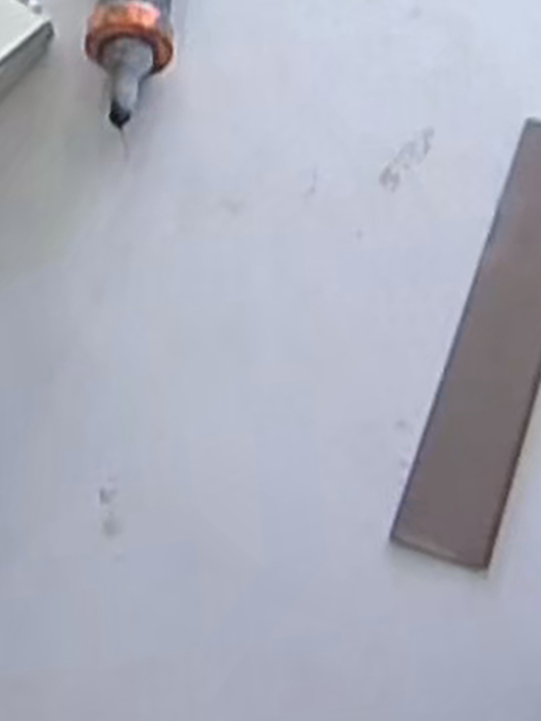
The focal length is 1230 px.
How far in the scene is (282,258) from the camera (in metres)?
0.81

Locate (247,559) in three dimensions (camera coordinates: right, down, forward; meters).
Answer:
(-0.012, 0.110, 0.718)

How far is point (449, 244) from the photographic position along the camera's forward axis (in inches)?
31.64

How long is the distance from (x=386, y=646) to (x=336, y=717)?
4.5 centimetres

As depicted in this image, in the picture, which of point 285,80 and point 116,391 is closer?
point 116,391

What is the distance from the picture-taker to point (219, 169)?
2.792 ft

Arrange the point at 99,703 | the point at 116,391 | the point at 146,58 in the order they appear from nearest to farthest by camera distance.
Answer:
the point at 99,703
the point at 116,391
the point at 146,58

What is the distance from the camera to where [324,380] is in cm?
76.6

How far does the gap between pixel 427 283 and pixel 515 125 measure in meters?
0.15

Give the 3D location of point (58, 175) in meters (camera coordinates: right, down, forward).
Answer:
(-0.149, -0.130, 0.862)

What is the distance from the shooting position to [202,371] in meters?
0.77

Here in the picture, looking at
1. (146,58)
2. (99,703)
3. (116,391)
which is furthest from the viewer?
(146,58)

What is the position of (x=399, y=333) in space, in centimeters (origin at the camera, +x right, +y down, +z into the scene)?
(8.1, -1.7, 77.6)

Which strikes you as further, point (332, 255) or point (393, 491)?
point (332, 255)

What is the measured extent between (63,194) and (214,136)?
11.3cm

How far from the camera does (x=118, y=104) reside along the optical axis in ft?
2.77

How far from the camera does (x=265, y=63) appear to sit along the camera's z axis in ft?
2.93

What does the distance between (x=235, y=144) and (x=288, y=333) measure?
16.1 cm

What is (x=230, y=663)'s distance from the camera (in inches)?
27.31

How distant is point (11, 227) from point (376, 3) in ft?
1.07

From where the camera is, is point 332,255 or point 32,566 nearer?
point 32,566

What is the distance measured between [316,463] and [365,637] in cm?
10.2

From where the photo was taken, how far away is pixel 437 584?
0.71m
